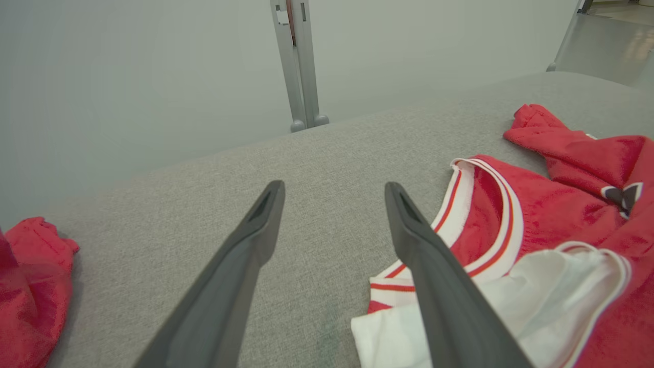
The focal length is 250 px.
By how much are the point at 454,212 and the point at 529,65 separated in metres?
0.979

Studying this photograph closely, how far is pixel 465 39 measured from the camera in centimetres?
70.4

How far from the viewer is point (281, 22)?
0.520 m

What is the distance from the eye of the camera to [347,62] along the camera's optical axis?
0.622m

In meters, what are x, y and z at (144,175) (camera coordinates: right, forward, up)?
(-0.236, 0.316, 0.002)

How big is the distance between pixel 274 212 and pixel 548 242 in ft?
0.627

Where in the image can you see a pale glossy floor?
(608, 46)

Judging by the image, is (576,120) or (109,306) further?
(576,120)

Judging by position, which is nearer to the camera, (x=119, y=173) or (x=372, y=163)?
(x=372, y=163)

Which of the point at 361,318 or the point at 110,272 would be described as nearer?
the point at 361,318

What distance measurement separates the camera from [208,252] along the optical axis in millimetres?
205

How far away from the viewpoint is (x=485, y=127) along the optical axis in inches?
12.53

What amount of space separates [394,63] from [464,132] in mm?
433

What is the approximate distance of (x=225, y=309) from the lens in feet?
0.200

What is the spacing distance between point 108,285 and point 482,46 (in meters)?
0.970

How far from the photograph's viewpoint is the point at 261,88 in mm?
582

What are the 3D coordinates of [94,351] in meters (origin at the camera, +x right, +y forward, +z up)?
(-0.154, 0.154, -0.116)

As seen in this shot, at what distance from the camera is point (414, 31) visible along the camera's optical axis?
635 millimetres
